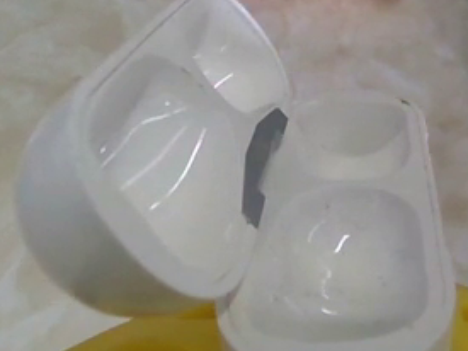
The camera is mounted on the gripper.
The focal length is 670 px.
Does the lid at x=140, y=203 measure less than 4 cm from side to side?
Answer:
Yes.
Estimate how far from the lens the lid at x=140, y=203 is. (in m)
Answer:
0.060 m.
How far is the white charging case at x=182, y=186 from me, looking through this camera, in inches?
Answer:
2.6 in.
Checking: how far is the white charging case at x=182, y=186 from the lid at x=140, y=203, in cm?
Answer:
0.6 cm.
